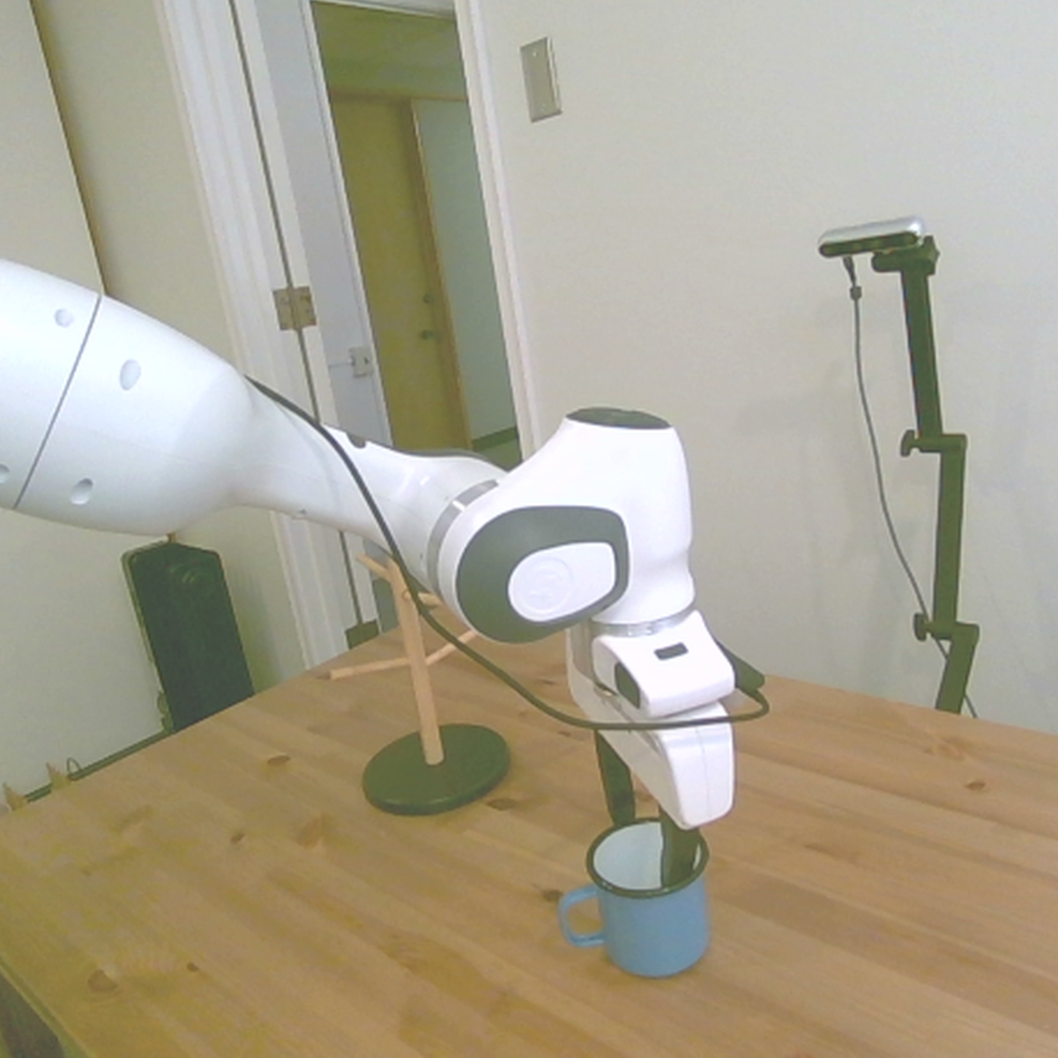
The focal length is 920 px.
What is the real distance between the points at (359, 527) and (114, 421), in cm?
21.8
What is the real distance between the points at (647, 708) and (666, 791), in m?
0.071
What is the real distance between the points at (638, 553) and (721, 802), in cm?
16.4
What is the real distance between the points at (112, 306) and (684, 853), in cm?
48.7
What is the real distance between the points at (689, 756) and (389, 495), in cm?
25.4
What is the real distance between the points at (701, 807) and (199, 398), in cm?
37.2
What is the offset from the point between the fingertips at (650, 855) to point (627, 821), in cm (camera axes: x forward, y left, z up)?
3.4, 1.6, 1.4
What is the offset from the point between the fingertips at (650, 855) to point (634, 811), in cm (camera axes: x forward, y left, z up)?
3.4, 1.0, 2.2
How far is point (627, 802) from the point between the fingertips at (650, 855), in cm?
4.5
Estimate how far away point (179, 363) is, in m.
0.417
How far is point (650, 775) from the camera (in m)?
0.609
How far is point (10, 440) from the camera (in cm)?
38.5
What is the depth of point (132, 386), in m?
0.399
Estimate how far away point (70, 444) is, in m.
0.389
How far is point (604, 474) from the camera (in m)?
0.550
